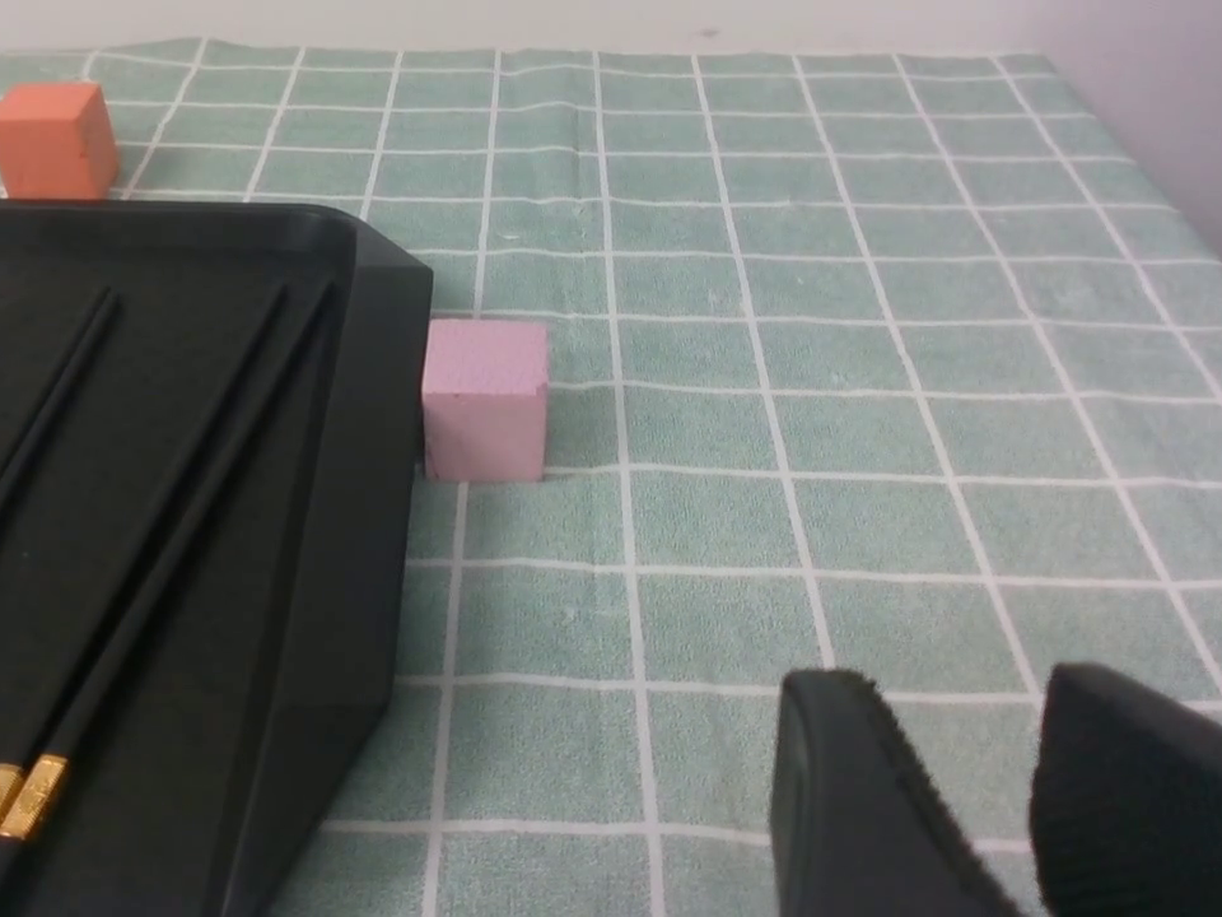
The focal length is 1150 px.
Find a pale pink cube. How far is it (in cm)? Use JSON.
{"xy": [484, 398], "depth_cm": 33.6}
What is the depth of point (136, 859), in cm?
26.0
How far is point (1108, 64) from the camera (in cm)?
58.0
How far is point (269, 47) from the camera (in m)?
0.616
